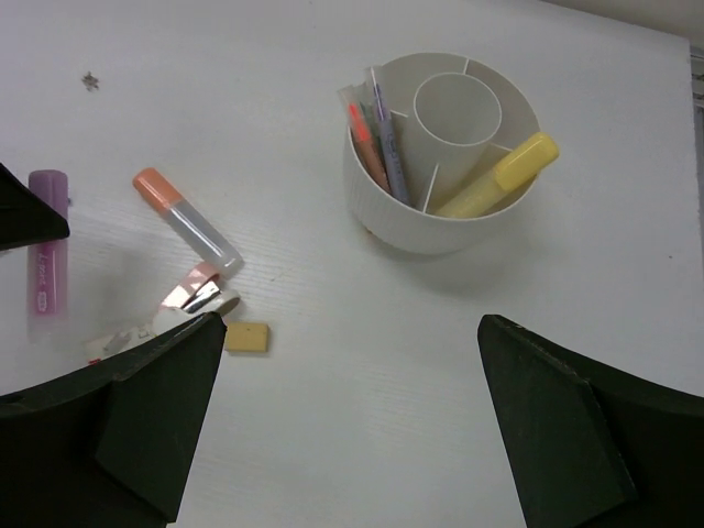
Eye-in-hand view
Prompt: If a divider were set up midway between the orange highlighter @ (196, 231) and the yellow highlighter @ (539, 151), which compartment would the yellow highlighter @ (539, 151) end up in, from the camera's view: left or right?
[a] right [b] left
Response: [a] right

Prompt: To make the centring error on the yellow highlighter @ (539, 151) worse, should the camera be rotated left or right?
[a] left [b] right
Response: [a] left

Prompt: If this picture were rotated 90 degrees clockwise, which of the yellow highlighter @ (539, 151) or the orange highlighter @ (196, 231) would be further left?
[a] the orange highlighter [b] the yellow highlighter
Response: [a] the orange highlighter

